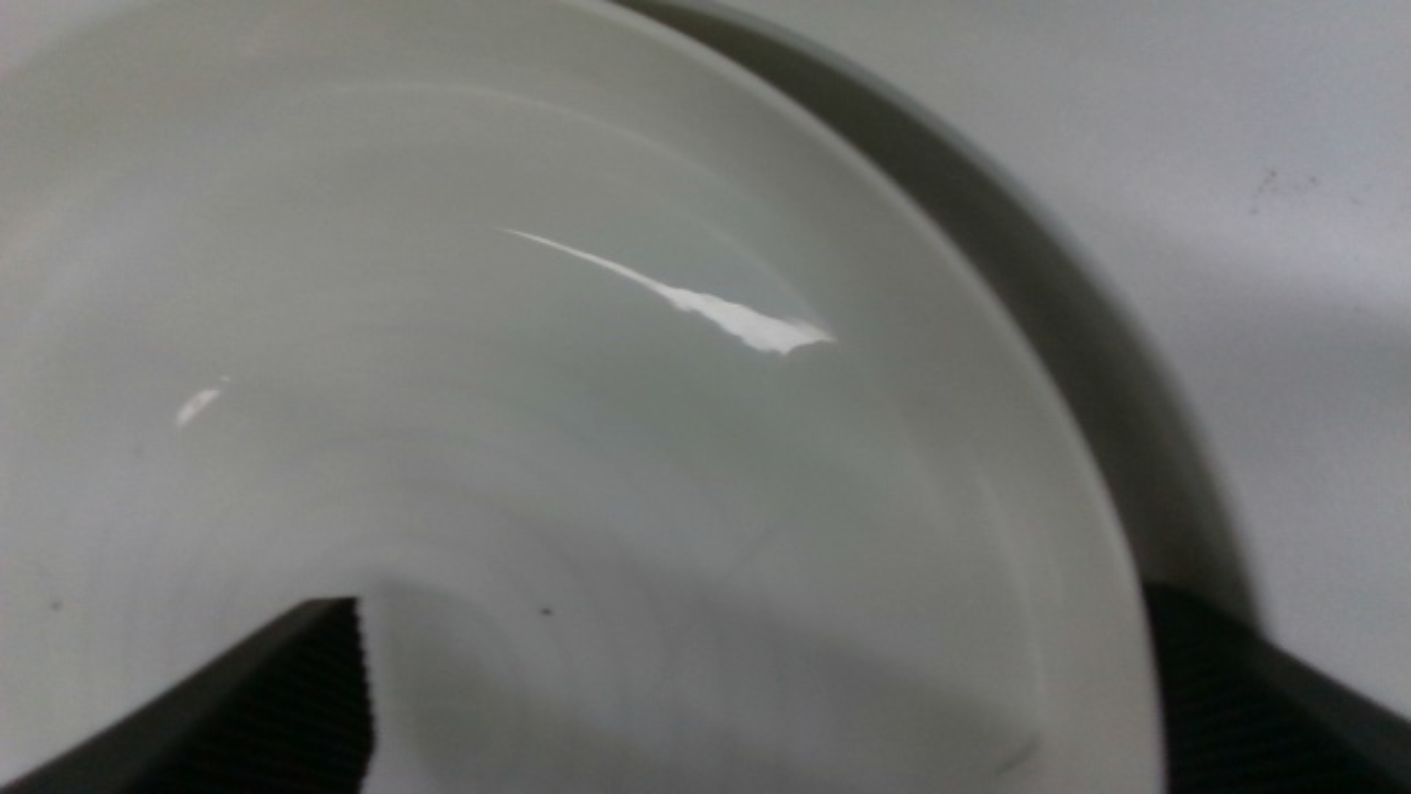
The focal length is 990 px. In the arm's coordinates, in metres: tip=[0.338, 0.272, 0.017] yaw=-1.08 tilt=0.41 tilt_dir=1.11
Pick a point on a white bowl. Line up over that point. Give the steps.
White bowl: at (552, 442)
Spot straight below the gripper: (776, 638)
Error right in the image ≈ -0.029 m
Error up in the image ≈ 0.026 m
Image right, in the arm's axes = (cos(yaw), sin(yaw)) = (cos(-1.08), sin(-1.08)) = (0.471, -0.882)
Image up, in the arm's axes = (-sin(yaw), cos(yaw)) = (0.882, 0.471)
Move = error right · image right + error up · image up = -0.029 · (0.471, -0.882) + 0.026 · (0.882, 0.471) = (0.009, 0.038) m
Goal = tip + move = (0.338, 0.272) + (0.009, 0.038) = (0.347, 0.310) m
Distance to move = √(0.009² + 0.038²) = 0.039 m
Lined up before moving (within 0.02 m)? 0.039 ≥ 0.02, so no
